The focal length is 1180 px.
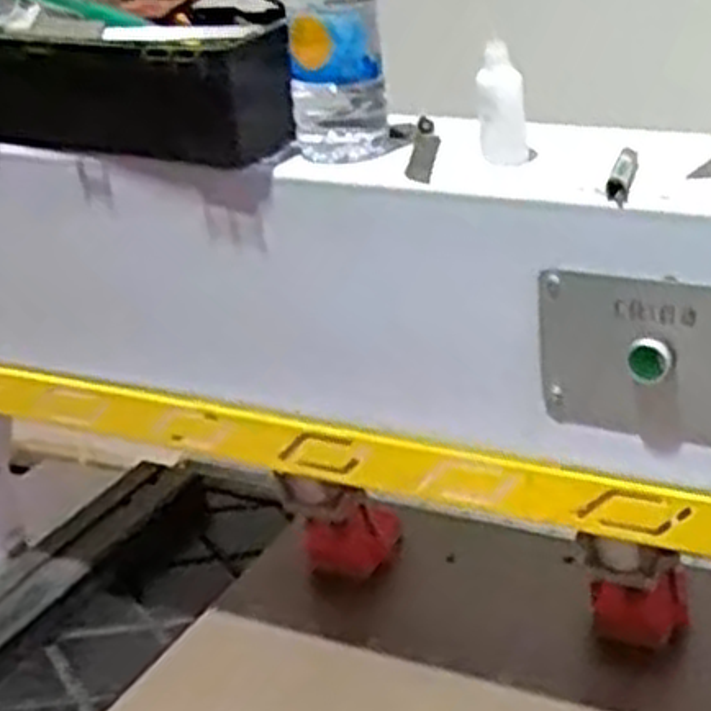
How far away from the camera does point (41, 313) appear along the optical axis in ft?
3.38

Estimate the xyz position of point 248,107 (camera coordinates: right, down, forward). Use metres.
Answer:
(-0.072, -0.169, 0.807)

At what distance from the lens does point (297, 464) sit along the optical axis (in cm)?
90.1

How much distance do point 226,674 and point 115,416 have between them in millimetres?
245

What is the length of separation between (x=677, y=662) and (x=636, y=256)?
0.46m

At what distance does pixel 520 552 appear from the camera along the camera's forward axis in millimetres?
1138

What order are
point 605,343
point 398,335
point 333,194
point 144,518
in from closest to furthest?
1. point 605,343
2. point 333,194
3. point 398,335
4. point 144,518

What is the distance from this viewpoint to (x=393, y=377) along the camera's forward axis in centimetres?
93.8

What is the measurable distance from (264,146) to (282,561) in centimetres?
46.3

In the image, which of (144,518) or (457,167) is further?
(144,518)

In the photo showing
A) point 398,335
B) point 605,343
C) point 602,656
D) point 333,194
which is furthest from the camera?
point 602,656

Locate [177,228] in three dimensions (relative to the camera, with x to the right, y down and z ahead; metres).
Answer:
(-0.132, -0.096, 0.900)

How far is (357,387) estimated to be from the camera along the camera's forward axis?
0.97 m

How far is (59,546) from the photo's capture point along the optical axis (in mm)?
1229

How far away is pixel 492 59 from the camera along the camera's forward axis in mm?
759

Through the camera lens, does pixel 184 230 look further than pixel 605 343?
Yes

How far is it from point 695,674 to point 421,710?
239mm

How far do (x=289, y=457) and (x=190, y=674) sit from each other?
9.86 inches

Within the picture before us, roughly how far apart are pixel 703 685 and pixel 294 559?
1.303 feet

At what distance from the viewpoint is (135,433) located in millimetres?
986

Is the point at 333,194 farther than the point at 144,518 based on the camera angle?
No

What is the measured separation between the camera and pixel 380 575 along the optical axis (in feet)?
3.78

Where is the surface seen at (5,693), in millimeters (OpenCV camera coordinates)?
(-301, 293, 1067)
